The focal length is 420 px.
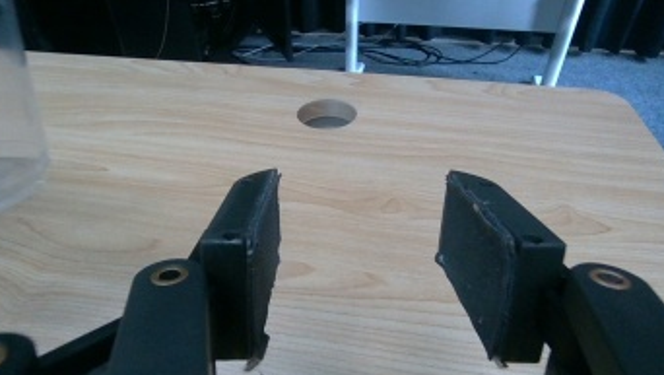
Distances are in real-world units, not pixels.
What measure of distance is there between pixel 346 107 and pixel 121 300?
0.772 feet

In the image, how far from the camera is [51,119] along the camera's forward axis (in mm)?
356

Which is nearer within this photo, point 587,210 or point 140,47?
point 587,210

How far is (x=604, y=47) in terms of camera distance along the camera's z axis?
76.35 inches

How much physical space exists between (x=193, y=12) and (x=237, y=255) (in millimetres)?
1671

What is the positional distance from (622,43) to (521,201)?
2101mm

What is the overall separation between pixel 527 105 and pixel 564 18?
131.9cm

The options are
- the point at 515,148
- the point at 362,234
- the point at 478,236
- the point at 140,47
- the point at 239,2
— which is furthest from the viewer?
the point at 239,2

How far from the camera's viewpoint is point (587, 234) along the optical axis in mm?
245

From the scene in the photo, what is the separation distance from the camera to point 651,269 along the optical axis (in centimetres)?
22.5

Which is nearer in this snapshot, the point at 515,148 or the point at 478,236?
the point at 478,236

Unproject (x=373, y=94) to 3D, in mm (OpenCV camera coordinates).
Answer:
(37, -84, 382)

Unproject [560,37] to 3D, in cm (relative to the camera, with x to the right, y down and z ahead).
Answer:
(77.6, -51.0, 144.9)

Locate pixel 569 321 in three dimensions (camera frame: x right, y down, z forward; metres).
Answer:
(0.037, 0.021, 0.066)

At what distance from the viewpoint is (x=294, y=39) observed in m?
2.086

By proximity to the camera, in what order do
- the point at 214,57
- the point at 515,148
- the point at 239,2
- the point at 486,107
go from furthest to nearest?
the point at 239,2, the point at 214,57, the point at 486,107, the point at 515,148

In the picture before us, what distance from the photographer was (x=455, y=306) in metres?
0.208

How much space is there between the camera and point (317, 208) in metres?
0.264

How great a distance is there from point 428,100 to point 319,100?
0.095 m

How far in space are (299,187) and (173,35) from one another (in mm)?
1399

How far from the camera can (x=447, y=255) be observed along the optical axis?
107 millimetres

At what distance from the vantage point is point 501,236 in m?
0.075

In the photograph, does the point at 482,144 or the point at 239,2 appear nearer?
the point at 482,144
